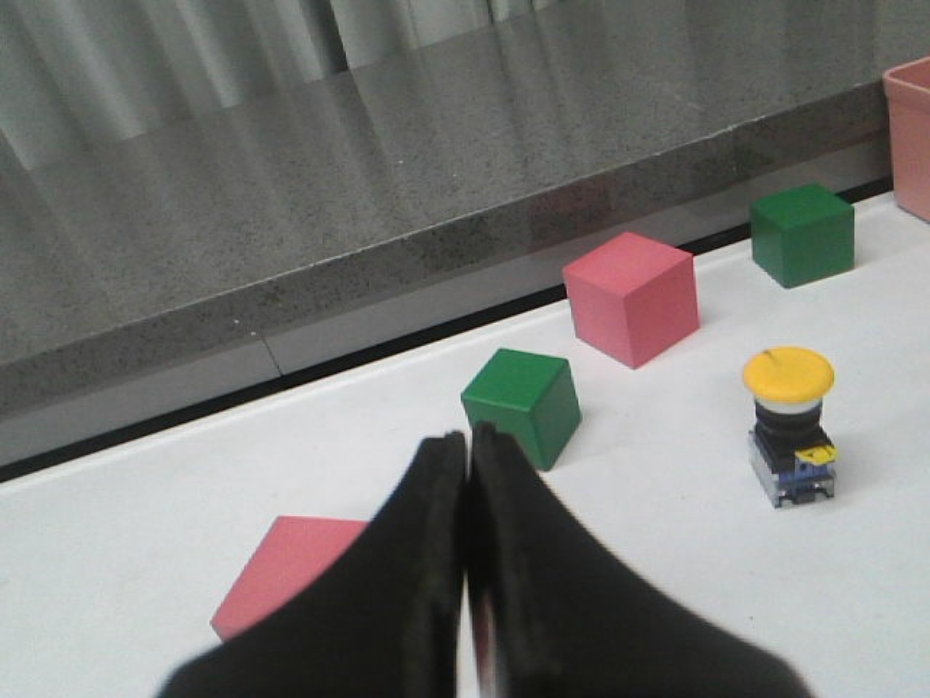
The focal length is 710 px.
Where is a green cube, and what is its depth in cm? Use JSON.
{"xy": [520, 391], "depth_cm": 40.4}
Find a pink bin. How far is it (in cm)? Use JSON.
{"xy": [906, 80], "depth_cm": 50.1}
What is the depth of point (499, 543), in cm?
8.6
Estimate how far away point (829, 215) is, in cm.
47.8
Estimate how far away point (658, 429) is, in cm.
42.2
